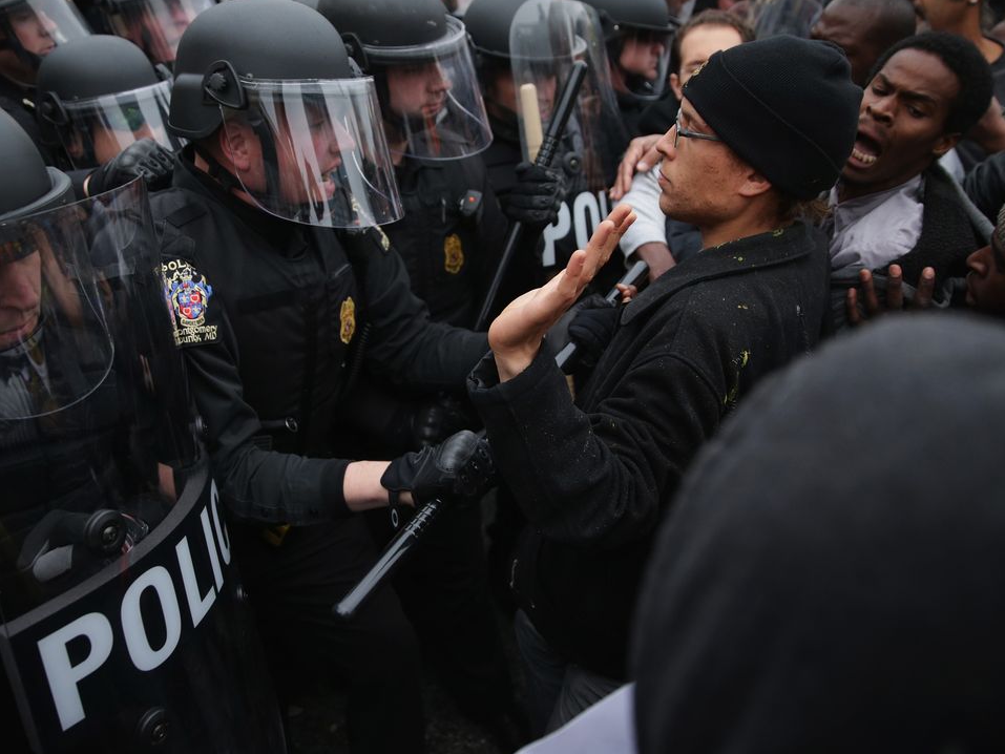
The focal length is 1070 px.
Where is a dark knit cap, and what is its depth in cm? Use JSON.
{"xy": [781, 109], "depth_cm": 134.4}
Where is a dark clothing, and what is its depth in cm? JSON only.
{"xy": [639, 425], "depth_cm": 127.7}
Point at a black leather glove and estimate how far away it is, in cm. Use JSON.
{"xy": [443, 472], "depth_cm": 148.2}
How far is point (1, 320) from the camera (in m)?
1.103
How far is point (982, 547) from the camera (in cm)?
57.5
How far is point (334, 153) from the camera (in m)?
1.722
